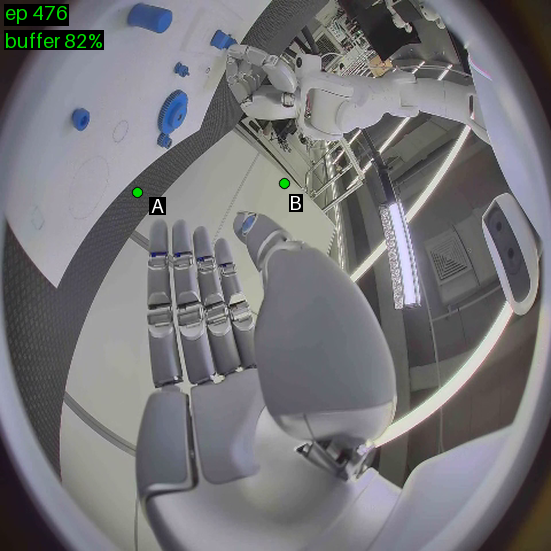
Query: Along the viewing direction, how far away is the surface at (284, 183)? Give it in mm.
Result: 1333
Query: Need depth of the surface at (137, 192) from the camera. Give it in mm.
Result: 215
